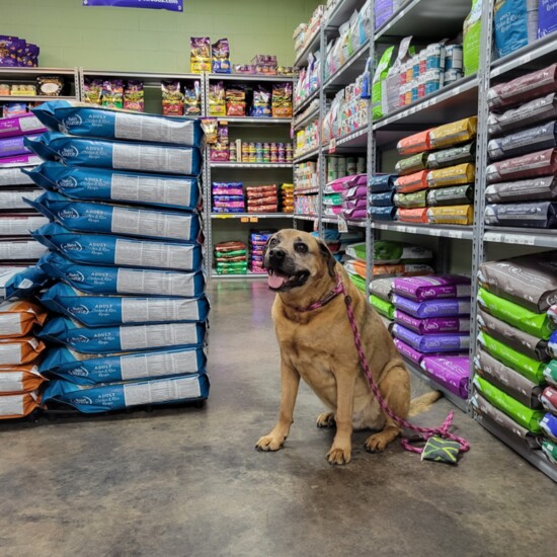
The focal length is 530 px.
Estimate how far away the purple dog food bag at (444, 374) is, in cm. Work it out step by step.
Edge pixels: (420, 366), (470, 366)
Actual span ≈ 26.5 cm
Apparent span = 470 - 420 = 50 px
Depth = focal length · actual span / apparent span = 530 · 26.5 / 50 = 280.9 cm
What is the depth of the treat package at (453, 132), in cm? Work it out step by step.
Edge pixels: (428, 141), (476, 127)
Actual span ≈ 26.2 cm
Apparent span = √((476 - 428)² + (141 - 127)²) = 50 px
Depth = focal length · actual span / apparent span = 530 · 26.2 / 50 = 277.7 cm
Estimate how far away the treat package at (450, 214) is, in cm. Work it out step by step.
Edge pixels: (426, 214), (473, 214)
Actual span ≈ 25.2 cm
Apparent span = 473 - 426 = 47 px
Depth = focal length · actual span / apparent span = 530 · 25.2 / 47 = 284.2 cm
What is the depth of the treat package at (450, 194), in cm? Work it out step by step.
Edge pixels: (426, 197), (473, 194)
Actual span ≈ 25.2 cm
Apparent span = √((473 - 426)² + (197 - 194)²) = 47 px
Depth = focal length · actual span / apparent span = 530 · 25.2 / 47 = 284.2 cm
